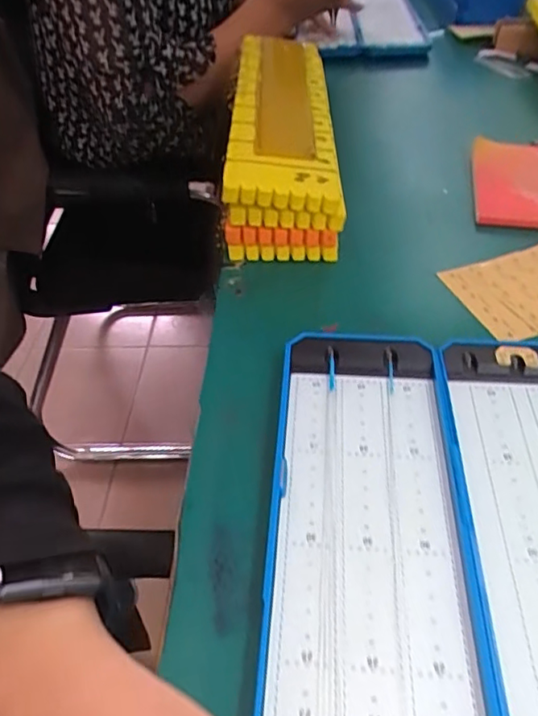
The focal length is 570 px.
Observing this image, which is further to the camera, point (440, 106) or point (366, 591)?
point (440, 106)

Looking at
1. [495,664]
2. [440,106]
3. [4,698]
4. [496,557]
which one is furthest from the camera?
[440,106]

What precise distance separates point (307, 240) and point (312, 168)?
54 mm

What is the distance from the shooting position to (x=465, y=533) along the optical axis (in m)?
0.256

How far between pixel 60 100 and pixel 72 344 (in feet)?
2.552

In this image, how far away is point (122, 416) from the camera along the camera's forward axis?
1.401 meters

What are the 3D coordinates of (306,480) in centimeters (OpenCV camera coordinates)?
(1.8, 6.0, 27.8)

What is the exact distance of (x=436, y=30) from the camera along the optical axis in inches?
33.00

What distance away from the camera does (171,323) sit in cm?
155.6

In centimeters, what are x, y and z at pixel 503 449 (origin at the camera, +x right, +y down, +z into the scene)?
(12.0, 4.7, 29.0)

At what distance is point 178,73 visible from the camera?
2.159 ft

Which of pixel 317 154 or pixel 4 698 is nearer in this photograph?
pixel 4 698

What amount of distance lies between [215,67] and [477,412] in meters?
0.529

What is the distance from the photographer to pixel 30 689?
191 mm

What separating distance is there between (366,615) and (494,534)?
71 millimetres

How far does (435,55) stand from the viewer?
734 millimetres

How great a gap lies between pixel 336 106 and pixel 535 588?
25.70 inches

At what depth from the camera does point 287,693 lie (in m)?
0.214

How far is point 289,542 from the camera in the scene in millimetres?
256

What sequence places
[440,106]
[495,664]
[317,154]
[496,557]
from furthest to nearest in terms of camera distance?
1. [440,106]
2. [317,154]
3. [496,557]
4. [495,664]

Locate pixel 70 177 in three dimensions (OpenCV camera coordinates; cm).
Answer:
(-29.1, -26.5, 83.4)

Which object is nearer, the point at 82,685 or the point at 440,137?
the point at 82,685
